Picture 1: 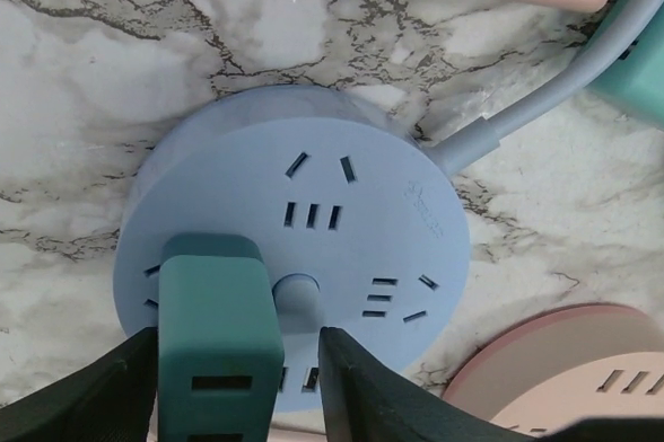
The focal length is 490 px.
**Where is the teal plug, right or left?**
left

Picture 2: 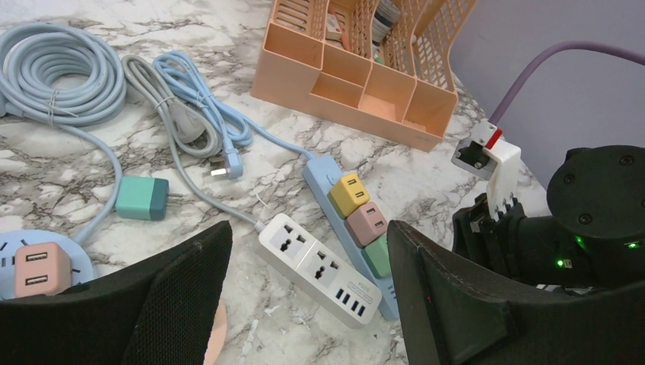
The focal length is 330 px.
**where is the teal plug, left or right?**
left

